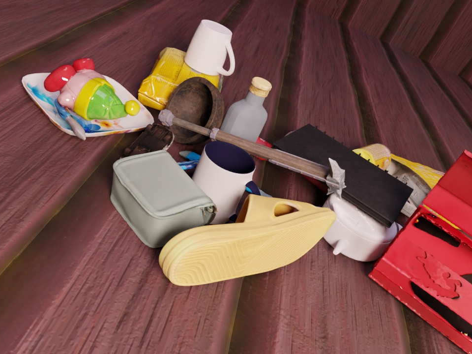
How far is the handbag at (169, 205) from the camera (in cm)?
61.1
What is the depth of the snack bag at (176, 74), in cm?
94.2
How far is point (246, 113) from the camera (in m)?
0.763
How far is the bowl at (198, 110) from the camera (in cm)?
81.0
